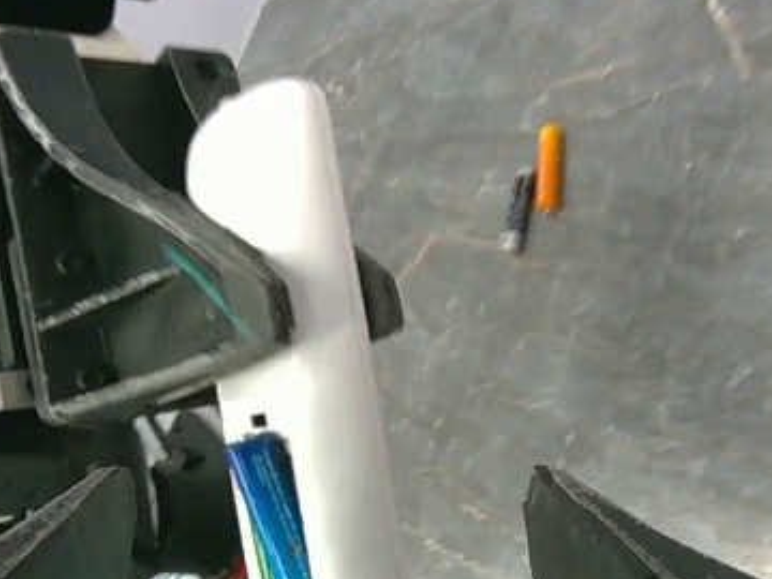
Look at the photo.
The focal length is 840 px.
Say whether the arm needs to shift left or right to align with the blue battery at column 260, row 459. left
How far in the gripper's pointing direction does the blue battery at column 260, row 459 lie beyond the fingertips, in mm? Leave out the unit. 17
